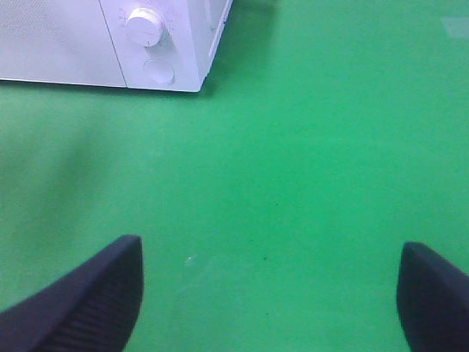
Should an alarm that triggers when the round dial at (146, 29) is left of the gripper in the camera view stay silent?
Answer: no
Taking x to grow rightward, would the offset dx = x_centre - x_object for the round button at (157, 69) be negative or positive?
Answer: positive
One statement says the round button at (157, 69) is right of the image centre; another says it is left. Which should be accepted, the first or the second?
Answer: the second
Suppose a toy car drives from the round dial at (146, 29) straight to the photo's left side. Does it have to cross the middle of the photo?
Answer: no
